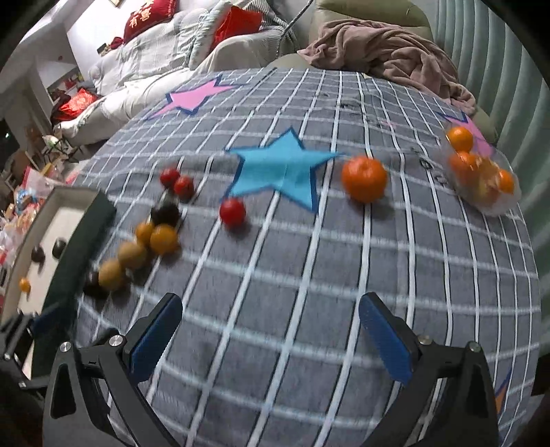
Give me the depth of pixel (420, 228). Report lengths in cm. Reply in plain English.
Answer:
From the viewpoint of this photo, pixel (420, 228) is 14.6 centimetres away.
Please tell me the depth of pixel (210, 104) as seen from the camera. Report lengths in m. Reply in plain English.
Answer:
Measured from the camera, pixel (210, 104) is 0.313 metres away.
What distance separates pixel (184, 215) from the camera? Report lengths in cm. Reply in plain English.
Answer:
Pixel (184, 215) appears at a camera distance of 18.0 centimetres.
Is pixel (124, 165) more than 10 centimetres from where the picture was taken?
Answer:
Yes.
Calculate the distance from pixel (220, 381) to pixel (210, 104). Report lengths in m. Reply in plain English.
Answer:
The Euclidean distance from pixel (220, 381) to pixel (210, 104) measures 0.391 metres.
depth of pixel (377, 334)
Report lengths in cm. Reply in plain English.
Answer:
From the viewpoint of this photo, pixel (377, 334) is 8.3 centimetres away.
